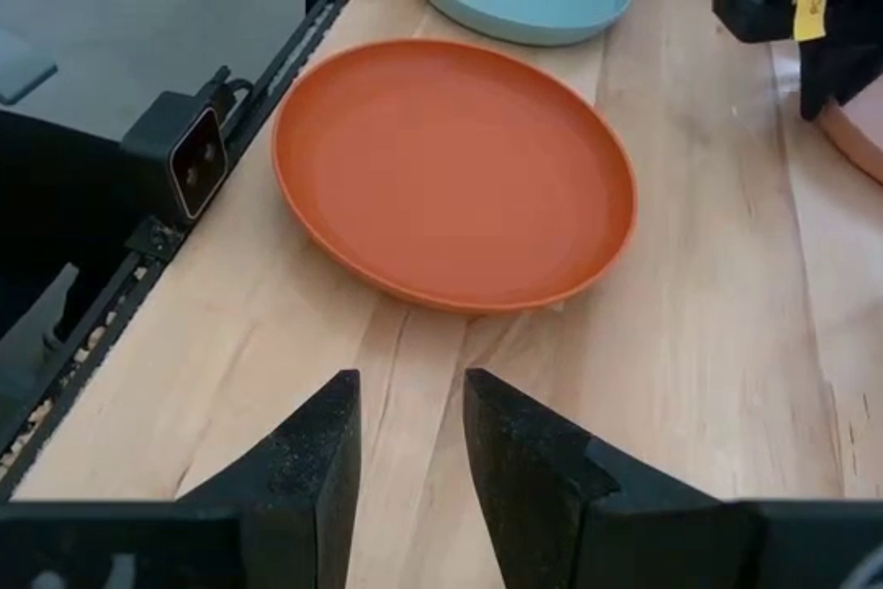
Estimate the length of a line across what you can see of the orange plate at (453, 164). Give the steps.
Actual size ~ 19.0 cm
Edge pixels: (281, 105), (623, 246)
Size in the image = sqrt((623 - 281)**2 + (246 - 105)**2) = 370 px
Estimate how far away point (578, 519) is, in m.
0.062
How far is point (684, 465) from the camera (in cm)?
23.5
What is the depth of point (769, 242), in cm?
31.6
